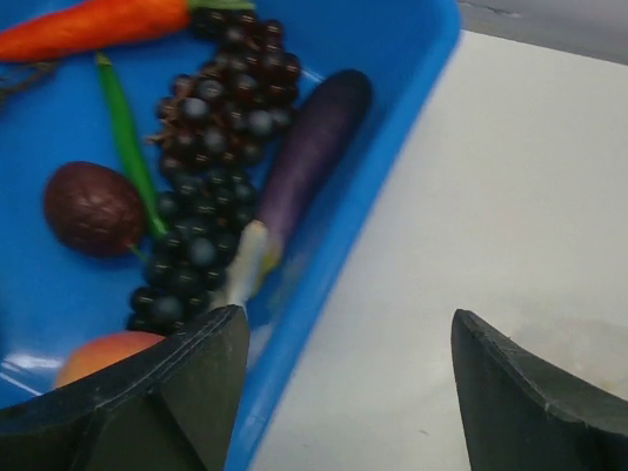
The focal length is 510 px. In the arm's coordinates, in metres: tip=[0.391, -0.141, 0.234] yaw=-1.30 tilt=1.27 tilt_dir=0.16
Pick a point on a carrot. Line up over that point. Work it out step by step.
Carrot: pixel (139, 13)
Going straight down, the gripper lands at: (281, 367)
Error right in the image ≈ -0.106 m
Error up in the image ≈ 0.250 m
Image right, in the arm's axes = (cos(yaw), sin(yaw)) = (cos(-1.30), sin(-1.30)) = (0.267, -0.964)
Image up, in the arm's axes = (-sin(yaw), cos(yaw)) = (0.964, 0.267)
Move = error right * image right + error up * image up = -0.106 * (0.267, -0.964) + 0.250 * (0.964, 0.267) = (0.213, 0.169) m
New position = tip + move = (0.391, -0.141) + (0.213, 0.169) = (0.604, 0.028) m
Length of the move = sqrt(0.213^2 + 0.169^2) = 0.272 m
Lined up already (within 0.02 m)? 0.272 >= 0.02, so no
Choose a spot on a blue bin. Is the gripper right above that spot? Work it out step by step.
Blue bin: pixel (386, 34)
Going straight down, the gripper lands at: (281, 367)
Error right in the image ≈ 0.070 m
Error up in the image ≈ 0.263 m
Image right, in the arm's axes = (cos(yaw), sin(yaw)) = (cos(-1.30), sin(-1.30)) = (0.267, -0.964)
Image up, in the arm's axes = (-sin(yaw), cos(yaw)) = (0.964, 0.267)
Move = error right * image right + error up * image up = 0.070 * (0.267, -0.964) + 0.263 * (0.964, 0.267) = (0.272, 0.003) m
New position = tip + move = (0.391, -0.141) + (0.272, 0.003) = (0.663, -0.138) m
Length of the move = sqrt(0.272^2 + 0.003^2) = 0.272 m
Lined up (within 0.02 m)? 0.272 >= 0.02, so no
